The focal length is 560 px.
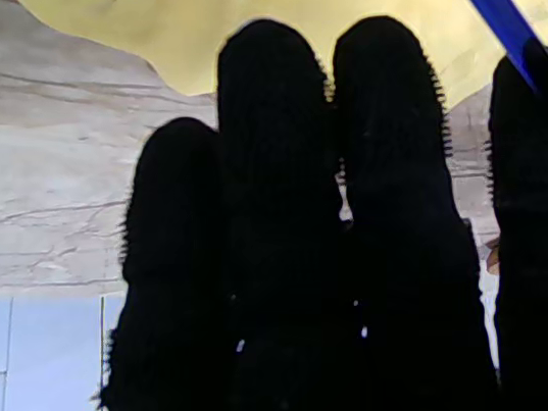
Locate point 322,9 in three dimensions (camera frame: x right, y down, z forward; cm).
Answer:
(1.3, -5.4, 15.2)

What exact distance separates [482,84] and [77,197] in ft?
0.547

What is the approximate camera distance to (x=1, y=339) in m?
0.374

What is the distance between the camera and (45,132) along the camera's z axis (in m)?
0.202

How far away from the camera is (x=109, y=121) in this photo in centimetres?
19.9

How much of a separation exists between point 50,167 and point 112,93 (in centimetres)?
5.5

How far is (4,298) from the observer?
364 millimetres

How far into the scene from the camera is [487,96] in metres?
0.198

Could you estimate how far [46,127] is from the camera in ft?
0.658

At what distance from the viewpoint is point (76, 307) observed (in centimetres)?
39.9

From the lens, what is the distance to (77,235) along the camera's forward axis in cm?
28.8

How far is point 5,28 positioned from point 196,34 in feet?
0.145

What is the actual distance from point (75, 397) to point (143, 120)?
23.8 cm

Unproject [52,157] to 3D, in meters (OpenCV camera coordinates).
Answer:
(-0.074, -0.018, 0.218)

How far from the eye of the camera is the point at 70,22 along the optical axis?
15.4 cm

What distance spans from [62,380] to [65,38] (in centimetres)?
27.3

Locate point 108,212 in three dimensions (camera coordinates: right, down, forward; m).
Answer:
(-0.068, 0.002, 0.268)
